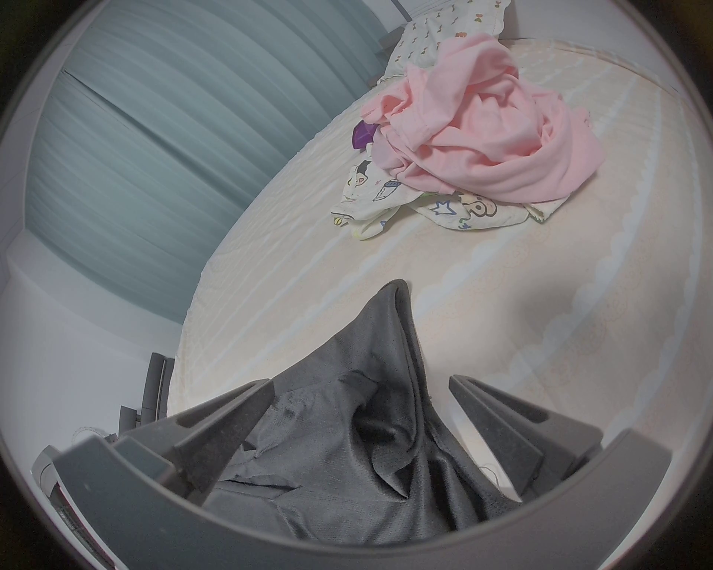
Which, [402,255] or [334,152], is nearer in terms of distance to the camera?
[402,255]

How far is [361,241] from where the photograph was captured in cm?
22.4

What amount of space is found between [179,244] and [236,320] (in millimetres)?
1614

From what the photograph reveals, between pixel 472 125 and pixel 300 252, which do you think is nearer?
pixel 472 125

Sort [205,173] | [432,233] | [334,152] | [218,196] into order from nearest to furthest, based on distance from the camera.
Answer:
[432,233], [334,152], [205,173], [218,196]

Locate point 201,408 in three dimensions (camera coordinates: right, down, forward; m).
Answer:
(-0.056, 0.045, 0.051)

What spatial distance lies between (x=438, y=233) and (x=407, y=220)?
42 mm

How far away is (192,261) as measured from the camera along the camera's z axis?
142.1 centimetres

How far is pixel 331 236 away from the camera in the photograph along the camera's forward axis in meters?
0.268

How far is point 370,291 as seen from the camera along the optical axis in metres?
0.184

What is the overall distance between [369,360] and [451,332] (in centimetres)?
6.3

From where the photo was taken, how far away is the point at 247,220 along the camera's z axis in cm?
80.7

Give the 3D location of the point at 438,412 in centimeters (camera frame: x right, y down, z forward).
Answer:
(5.3, 8.2, 10.6)

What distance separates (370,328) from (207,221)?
5.573ft

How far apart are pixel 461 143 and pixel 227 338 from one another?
47.4 cm

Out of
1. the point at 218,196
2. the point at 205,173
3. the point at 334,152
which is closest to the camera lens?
the point at 334,152

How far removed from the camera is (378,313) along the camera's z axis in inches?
5.72

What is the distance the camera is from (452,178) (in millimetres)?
122

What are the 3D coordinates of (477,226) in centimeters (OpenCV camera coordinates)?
(9.3, -4.5, 13.1)

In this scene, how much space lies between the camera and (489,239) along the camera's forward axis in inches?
5.27

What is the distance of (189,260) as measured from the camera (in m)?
1.409

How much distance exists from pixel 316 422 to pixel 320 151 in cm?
73.8
